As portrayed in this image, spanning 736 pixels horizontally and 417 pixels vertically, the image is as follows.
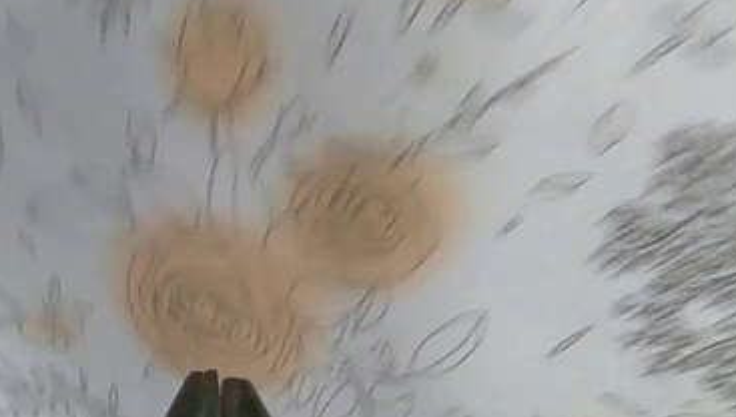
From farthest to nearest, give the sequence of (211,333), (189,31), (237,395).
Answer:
(211,333) → (189,31) → (237,395)

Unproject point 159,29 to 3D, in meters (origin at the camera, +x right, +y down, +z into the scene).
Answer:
(-0.037, -0.031, 0.150)

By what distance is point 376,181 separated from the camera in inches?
6.13

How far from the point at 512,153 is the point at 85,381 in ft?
0.38

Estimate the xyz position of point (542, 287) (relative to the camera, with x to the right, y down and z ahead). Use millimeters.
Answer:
(30, 14, 159)

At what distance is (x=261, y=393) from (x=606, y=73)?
0.10 meters

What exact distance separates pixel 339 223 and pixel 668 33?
0.203 feet

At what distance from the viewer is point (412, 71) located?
145 millimetres

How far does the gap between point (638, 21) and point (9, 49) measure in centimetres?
10.9

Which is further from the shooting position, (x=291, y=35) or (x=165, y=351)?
(x=165, y=351)

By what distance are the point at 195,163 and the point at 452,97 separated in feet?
0.16

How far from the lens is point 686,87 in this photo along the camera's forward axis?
13.7 cm

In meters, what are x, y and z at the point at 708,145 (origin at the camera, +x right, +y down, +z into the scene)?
(0.051, -0.009, 0.140)

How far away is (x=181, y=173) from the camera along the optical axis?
0.16m

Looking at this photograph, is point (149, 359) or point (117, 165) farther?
point (149, 359)

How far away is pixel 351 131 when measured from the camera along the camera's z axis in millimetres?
152

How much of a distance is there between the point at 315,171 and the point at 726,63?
0.217 ft

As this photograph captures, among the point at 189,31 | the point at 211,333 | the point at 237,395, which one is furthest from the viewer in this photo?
the point at 211,333

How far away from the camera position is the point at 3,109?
16.5 cm

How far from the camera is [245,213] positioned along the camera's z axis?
0.17 m

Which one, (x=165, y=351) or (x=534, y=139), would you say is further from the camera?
(x=165, y=351)

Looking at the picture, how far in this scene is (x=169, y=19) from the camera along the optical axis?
0.15 metres

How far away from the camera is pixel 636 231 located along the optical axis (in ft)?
0.49
